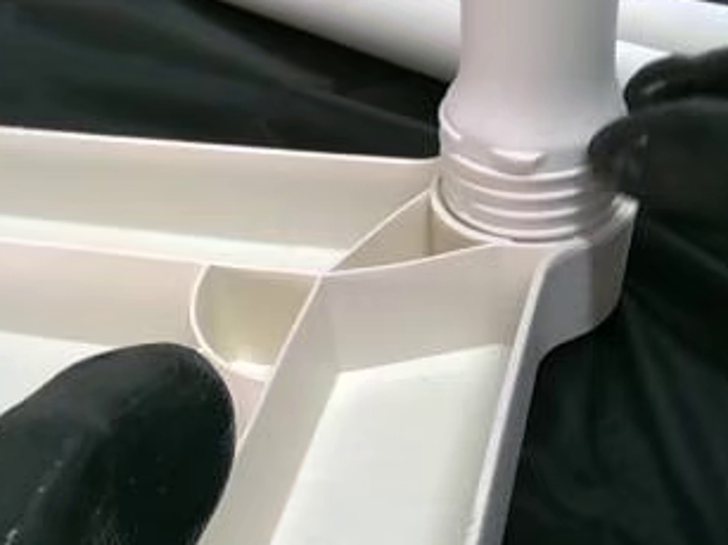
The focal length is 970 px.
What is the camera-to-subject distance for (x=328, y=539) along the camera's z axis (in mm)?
197

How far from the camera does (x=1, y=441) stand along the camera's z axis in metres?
0.072

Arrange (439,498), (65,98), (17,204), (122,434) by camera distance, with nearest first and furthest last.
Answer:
1. (122,434)
2. (439,498)
3. (17,204)
4. (65,98)

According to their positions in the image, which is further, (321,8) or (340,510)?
(321,8)

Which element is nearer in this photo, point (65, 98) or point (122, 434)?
point (122, 434)

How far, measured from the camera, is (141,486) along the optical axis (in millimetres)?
81

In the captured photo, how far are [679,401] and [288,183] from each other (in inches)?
4.62

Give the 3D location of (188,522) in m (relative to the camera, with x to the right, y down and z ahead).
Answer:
(-0.017, 0.024, 0.093)

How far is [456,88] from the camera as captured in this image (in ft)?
0.804

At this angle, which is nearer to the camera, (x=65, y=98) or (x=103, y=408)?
(x=103, y=408)

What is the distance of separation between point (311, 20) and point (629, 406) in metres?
0.224

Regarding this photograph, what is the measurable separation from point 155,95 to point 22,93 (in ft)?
0.167

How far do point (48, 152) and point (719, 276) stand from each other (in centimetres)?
19.0

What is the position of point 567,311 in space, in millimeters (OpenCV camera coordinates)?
(51, 10, 243)

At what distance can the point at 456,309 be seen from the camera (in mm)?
226

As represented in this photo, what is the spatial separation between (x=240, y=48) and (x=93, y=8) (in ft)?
0.259

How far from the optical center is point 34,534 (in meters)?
0.064

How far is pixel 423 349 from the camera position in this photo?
0.752 ft

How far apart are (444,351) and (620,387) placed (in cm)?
4.9

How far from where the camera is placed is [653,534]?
0.694 feet

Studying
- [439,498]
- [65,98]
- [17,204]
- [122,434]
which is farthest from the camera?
[65,98]

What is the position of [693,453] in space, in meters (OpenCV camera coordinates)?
(0.078, 0.043, 0.226)

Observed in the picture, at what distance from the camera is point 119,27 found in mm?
427
